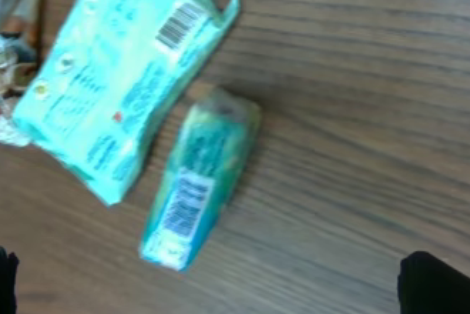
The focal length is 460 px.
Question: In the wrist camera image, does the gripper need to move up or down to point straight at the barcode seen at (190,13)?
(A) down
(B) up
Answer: (B)

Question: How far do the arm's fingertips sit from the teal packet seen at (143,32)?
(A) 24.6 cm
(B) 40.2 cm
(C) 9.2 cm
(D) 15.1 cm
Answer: (D)

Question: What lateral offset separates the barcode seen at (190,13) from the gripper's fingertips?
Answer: 1.5 cm to the left

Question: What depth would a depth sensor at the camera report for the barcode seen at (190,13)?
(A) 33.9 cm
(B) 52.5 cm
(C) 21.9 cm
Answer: (C)

